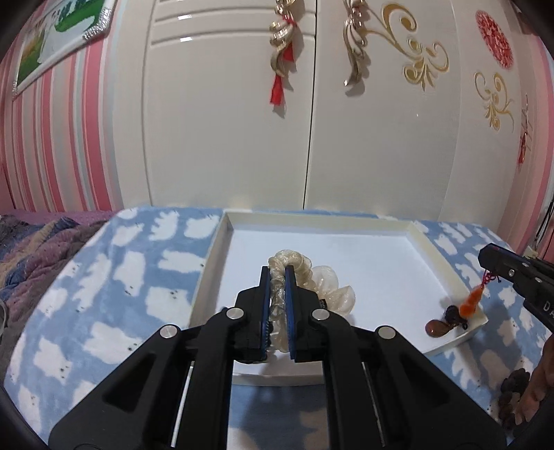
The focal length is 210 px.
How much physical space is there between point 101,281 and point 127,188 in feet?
0.802

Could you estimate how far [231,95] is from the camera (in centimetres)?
31.2

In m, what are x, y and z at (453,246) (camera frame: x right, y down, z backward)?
(0.368, 0.053, -0.330)

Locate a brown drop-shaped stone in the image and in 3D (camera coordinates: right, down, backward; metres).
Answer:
(438, 327), at (0.185, 0.123, -0.170)

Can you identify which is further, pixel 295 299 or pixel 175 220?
pixel 175 220

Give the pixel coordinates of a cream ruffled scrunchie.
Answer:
(311, 280)

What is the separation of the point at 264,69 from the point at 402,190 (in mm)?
373

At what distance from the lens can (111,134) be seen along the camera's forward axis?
0.788 metres

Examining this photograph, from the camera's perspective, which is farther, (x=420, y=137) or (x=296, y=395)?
(x=420, y=137)

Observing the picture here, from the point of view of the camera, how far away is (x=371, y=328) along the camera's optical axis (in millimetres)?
190

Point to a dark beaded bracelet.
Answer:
[508, 396]

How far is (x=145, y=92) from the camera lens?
287 mm

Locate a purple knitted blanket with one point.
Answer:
[37,249]

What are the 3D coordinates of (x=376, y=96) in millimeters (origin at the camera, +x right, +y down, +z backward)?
(186, -231, -316)

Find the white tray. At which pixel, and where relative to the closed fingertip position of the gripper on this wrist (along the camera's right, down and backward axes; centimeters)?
(215,273), offset (-7.4, 2.9, -11.6)

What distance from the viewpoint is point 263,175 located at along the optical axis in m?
0.384

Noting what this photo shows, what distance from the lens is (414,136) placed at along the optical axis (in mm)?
357

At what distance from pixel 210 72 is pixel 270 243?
305 millimetres

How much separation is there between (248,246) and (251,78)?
27.6 centimetres

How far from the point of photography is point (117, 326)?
0.155 metres

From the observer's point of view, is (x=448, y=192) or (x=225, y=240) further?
(x=448, y=192)

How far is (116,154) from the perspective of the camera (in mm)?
335
